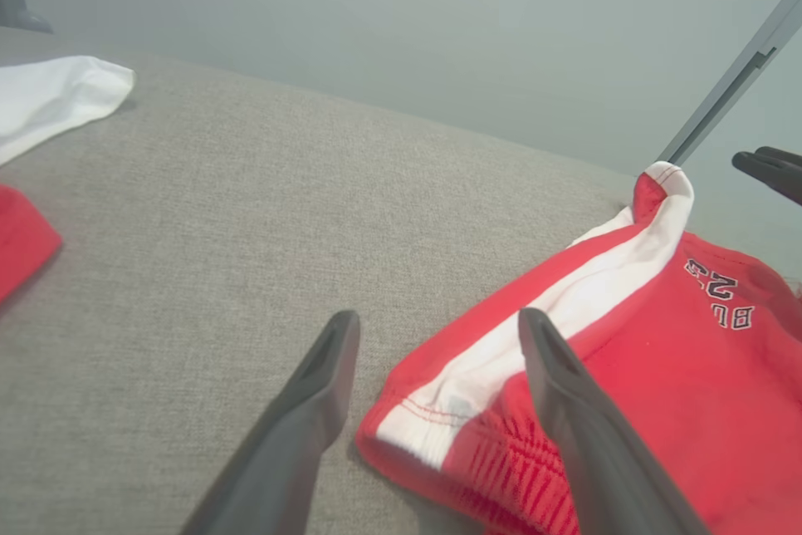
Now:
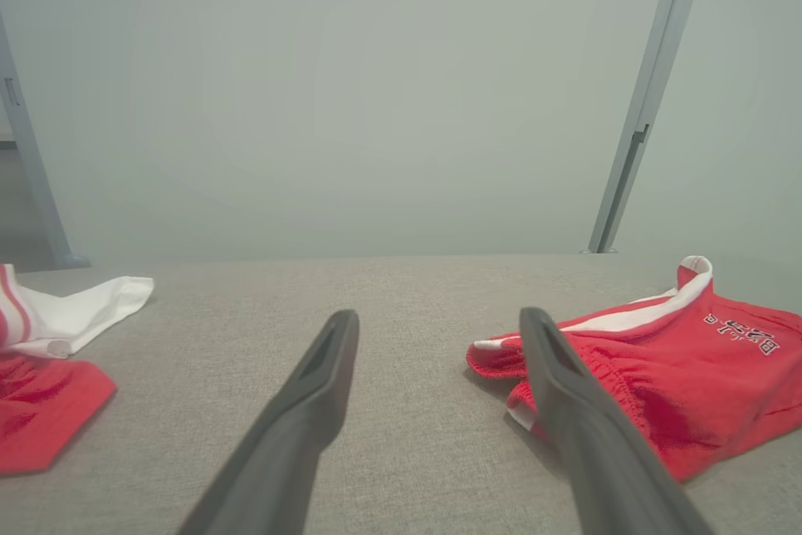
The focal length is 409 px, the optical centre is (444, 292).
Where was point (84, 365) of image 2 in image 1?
[10, 196]
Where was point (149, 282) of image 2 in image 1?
[127, 75]
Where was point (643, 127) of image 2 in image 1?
[768, 50]
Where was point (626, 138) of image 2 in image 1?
[745, 56]
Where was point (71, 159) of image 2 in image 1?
out of view
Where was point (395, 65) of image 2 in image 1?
out of view
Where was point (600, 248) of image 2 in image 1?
hidden
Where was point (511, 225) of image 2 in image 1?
[574, 124]
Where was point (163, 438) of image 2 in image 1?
[135, 351]
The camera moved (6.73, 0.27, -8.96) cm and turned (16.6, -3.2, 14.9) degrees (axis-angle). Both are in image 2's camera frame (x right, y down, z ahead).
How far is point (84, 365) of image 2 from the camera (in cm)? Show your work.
Match in image 1: (10, 196)
Lens distortion: too large to triangulate
Depth ≈ 23.0 cm
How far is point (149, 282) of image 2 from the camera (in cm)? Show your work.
Match in image 1: (127, 75)
Lens distortion: too large to triangulate
Depth ≈ 31.7 cm
